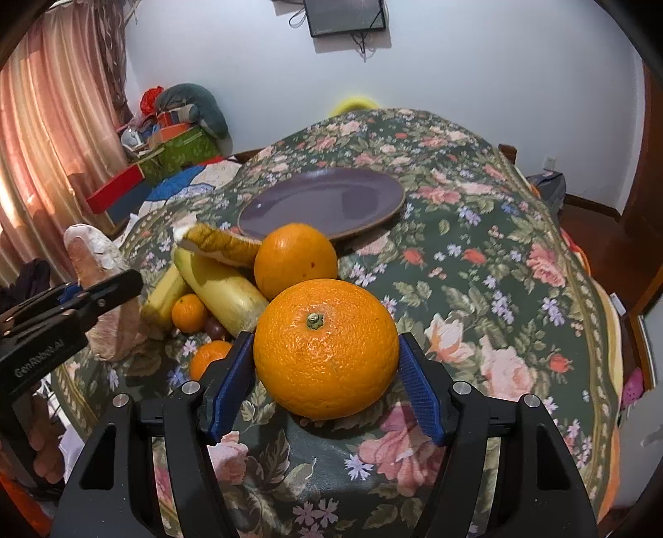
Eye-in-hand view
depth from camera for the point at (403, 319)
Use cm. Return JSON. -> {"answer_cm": 16.7}
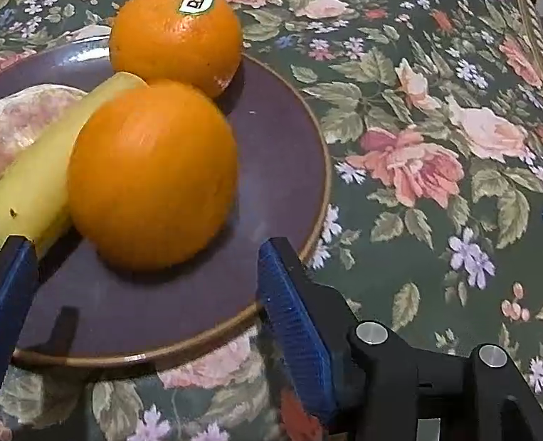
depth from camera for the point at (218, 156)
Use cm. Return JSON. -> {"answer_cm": 14.2}
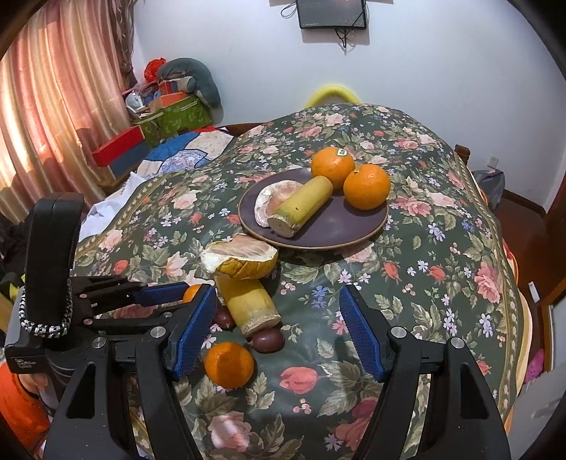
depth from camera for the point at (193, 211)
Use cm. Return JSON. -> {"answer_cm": 30.6}
